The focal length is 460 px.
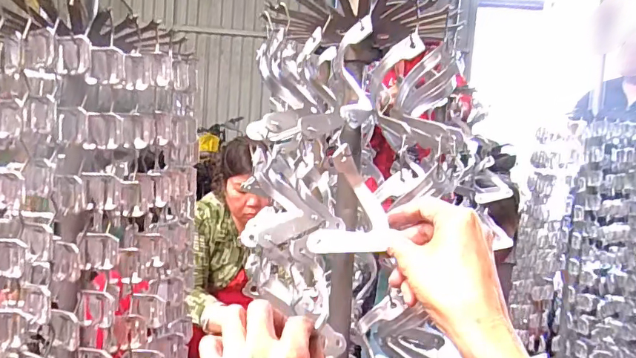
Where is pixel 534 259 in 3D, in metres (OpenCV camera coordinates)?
(0.474, 0.176, 1.003)

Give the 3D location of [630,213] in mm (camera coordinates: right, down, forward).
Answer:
(616, 68, 902)

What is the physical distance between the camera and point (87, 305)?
1.260 ft

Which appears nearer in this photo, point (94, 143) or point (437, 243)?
point (437, 243)

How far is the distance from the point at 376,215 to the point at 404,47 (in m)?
0.15

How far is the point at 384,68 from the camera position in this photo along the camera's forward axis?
16.05 inches

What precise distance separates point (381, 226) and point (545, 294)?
0.75m

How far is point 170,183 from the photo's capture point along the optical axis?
433mm

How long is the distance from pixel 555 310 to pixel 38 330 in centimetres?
94.3

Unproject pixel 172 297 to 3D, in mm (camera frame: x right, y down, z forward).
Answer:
(-141, 114, 442)

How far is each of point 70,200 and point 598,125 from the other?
37.34 inches

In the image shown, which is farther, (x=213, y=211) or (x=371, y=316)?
(x=213, y=211)

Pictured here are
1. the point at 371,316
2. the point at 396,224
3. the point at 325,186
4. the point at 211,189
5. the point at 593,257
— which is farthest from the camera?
the point at 211,189

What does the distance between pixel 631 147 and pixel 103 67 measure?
3.112ft

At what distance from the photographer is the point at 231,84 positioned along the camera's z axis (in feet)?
3.50

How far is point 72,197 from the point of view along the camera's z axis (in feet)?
1.24

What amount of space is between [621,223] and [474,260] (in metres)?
0.78

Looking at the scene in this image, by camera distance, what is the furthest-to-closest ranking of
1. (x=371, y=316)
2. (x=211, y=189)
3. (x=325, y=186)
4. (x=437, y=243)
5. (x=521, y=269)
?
(x=211, y=189), (x=521, y=269), (x=325, y=186), (x=371, y=316), (x=437, y=243)

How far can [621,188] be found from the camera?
905 millimetres

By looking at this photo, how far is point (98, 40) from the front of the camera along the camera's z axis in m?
0.39

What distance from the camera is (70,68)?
14.52 inches

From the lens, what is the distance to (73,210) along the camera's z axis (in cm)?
37.1

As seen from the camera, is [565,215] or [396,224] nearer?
[396,224]
